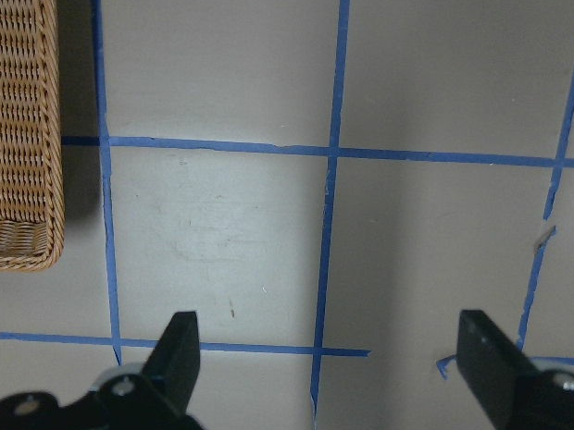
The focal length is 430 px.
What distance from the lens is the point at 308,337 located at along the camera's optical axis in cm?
49.5

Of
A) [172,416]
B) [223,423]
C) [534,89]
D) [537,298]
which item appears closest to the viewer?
[172,416]

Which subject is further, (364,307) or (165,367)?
(364,307)

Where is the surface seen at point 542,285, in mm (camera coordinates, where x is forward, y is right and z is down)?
(475, 286, 79)

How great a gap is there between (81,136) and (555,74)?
0.500 m

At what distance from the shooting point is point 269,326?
0.494 meters

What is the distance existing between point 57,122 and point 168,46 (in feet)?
0.434

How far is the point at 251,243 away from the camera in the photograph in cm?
47.7

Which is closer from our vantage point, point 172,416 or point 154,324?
point 172,416

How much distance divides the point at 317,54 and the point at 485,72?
17.4 cm

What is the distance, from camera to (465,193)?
0.461 meters

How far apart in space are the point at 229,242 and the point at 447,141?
0.851ft

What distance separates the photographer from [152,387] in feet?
0.308

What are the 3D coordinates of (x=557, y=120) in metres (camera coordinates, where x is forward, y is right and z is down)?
(0.446, 0.283, -0.099)

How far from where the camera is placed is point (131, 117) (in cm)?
45.5

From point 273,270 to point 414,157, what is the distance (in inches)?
7.73

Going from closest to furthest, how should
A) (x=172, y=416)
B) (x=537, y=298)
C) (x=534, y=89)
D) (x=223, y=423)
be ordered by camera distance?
(x=172, y=416) < (x=534, y=89) < (x=537, y=298) < (x=223, y=423)

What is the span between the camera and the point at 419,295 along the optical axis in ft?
1.580

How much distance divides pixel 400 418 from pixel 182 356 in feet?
1.543

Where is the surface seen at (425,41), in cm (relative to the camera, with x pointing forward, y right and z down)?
(43.7, 14.1, -17.7)

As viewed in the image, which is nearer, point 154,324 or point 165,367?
point 165,367

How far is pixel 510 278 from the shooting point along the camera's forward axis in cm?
47.4

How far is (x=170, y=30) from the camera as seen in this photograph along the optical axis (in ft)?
1.441
